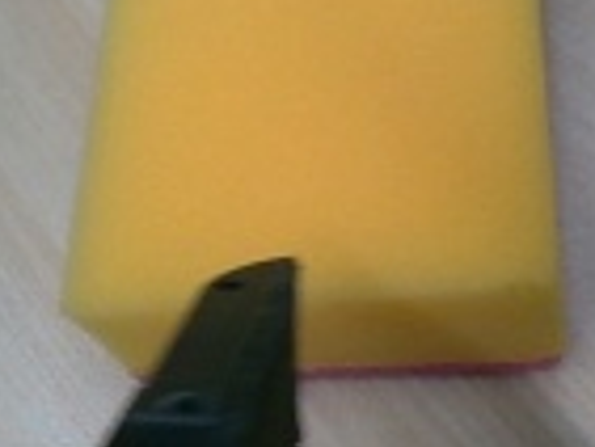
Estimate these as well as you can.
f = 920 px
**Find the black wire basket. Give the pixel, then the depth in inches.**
black wire basket not visible

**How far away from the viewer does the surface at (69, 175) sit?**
7.1 inches

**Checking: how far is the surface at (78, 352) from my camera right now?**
6.4 inches

